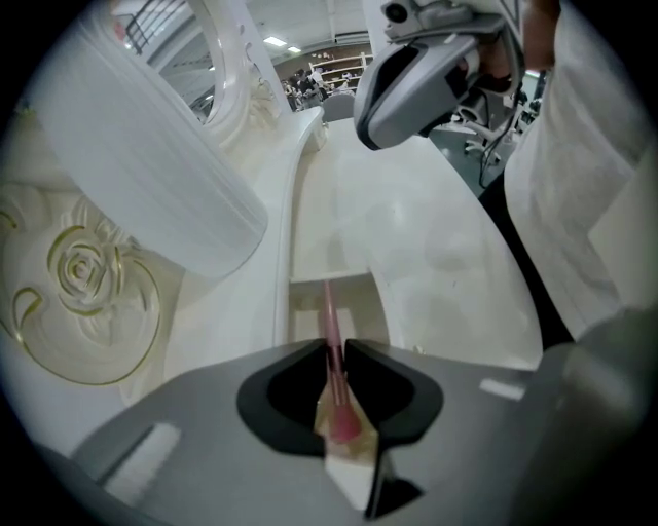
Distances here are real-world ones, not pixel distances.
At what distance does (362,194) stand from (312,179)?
0.13 m

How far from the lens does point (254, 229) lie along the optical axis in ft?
0.41

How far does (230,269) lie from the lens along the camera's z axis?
116 millimetres

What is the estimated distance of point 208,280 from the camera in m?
0.12

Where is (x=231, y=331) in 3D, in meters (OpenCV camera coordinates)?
(-0.077, 0.053, 0.100)

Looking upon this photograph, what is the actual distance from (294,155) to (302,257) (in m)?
0.16

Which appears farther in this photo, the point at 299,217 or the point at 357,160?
the point at 357,160

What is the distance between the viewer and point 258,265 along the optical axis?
0.403ft

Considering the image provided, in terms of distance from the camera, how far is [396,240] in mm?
206

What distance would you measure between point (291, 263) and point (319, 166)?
257 millimetres

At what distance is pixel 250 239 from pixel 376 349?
0.409ft

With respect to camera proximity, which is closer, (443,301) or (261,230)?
(261,230)

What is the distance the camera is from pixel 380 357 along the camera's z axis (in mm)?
72

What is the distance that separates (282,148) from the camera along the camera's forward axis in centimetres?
23.6

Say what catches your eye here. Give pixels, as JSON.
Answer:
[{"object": "slim pink pencil", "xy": [329, 313]}, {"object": "open drawer", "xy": [362, 309]}]

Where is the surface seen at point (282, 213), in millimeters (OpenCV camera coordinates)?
(-52, -50, 150)

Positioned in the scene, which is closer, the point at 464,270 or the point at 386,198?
the point at 464,270

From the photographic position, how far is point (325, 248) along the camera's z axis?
227 mm
